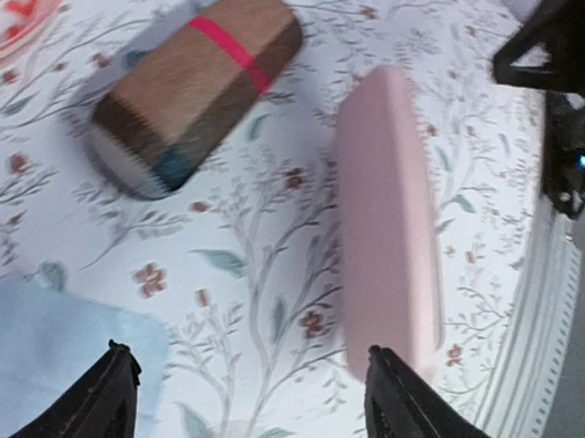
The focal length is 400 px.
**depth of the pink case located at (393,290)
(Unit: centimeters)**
16.4 cm

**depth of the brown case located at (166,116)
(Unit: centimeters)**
18.1 cm

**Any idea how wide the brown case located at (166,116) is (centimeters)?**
5.6 cm

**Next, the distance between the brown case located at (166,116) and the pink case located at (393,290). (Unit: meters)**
0.132 m

